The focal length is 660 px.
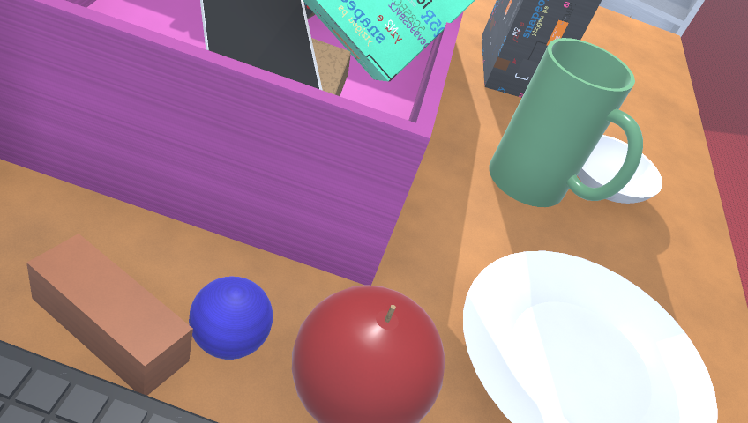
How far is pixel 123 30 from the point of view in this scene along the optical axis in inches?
12.92

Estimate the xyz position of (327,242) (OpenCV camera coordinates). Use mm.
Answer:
(-28, 19, 393)

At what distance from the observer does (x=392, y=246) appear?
0.441m

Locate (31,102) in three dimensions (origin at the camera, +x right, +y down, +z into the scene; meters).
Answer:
(-0.194, -0.062, 0.371)

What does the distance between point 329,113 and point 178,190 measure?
0.117 meters

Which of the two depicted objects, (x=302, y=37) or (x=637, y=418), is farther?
(x=302, y=37)

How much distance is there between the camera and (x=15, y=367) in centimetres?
29.8

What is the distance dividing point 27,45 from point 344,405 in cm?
24.9

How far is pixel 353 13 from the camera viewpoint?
0.418 metres

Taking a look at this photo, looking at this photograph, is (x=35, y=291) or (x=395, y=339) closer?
(x=395, y=339)

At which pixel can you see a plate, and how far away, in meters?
(580, 345), 0.415 meters

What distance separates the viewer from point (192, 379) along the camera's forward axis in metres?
0.335

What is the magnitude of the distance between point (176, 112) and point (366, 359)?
169 mm

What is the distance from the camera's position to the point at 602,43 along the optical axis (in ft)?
2.519

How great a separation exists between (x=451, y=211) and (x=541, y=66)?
0.121 meters

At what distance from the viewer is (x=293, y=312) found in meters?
0.381

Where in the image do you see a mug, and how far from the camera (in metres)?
[566,126], 0.460 metres

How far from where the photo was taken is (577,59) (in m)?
0.492
